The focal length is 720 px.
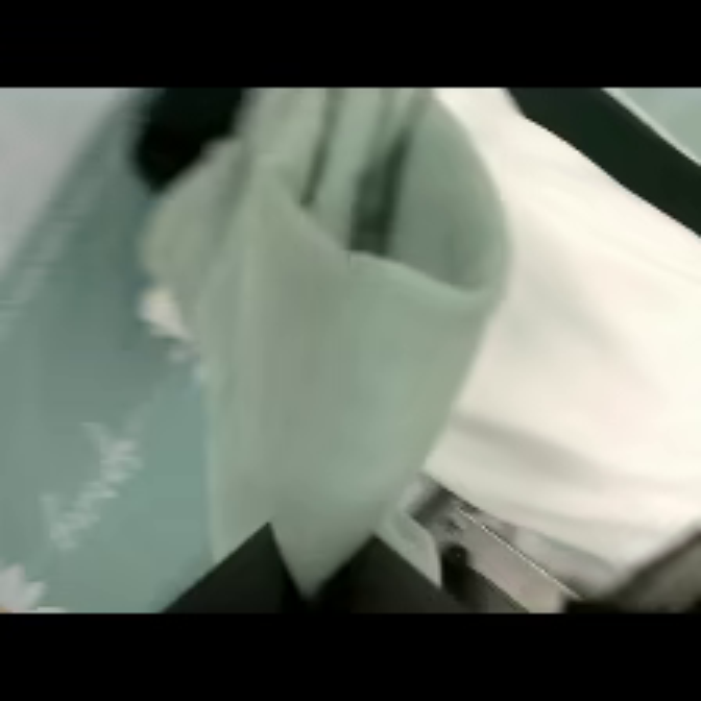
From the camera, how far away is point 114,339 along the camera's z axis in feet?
1.584

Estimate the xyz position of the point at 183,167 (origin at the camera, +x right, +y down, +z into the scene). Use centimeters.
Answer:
(-7.5, -13.8, 44.6)

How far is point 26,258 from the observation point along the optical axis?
0.483m

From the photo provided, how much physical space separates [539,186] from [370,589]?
33.3cm

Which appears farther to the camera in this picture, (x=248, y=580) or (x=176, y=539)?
(x=176, y=539)

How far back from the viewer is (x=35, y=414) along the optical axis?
50.3cm

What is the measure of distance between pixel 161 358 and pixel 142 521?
4.71 inches

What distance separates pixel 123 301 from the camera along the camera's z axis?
47.6cm

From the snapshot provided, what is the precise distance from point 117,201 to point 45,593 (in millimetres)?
290

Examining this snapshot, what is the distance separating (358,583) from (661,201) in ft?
1.165

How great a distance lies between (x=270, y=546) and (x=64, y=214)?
0.373 meters

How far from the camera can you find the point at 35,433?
1.661ft

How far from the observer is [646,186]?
408 millimetres

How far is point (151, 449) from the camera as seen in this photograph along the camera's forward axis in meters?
0.496

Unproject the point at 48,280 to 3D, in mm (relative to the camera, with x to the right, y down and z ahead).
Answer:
(-172, -74, 483)

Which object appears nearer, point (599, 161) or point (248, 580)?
point (248, 580)

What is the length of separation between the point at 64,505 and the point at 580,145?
1.347 ft

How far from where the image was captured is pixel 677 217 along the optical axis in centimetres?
40.9

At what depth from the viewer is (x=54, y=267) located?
1.576 ft

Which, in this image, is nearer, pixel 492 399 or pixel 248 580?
pixel 248 580

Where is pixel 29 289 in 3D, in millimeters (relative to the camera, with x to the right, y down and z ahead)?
(-186, -68, 487)
